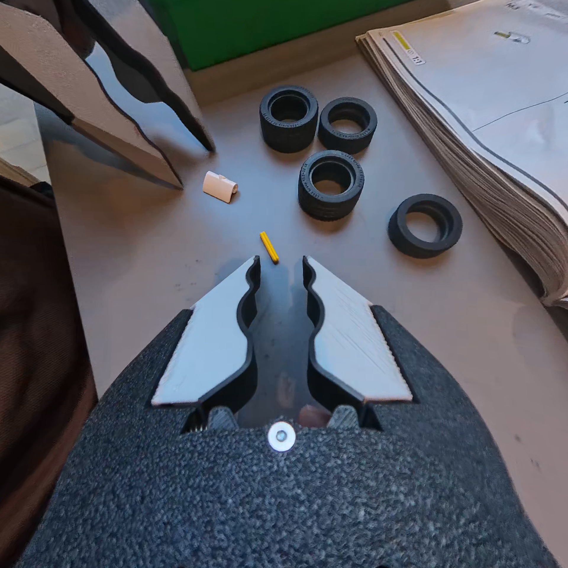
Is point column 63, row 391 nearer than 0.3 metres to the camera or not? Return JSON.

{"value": true}

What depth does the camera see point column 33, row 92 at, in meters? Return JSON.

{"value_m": 0.114}

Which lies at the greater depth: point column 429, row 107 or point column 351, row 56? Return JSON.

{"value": "point column 351, row 56"}

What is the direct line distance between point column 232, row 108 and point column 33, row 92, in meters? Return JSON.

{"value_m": 0.130}

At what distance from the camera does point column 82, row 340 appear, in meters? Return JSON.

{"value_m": 0.171}

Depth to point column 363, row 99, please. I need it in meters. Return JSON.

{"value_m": 0.202}

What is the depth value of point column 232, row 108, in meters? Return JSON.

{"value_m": 0.203}

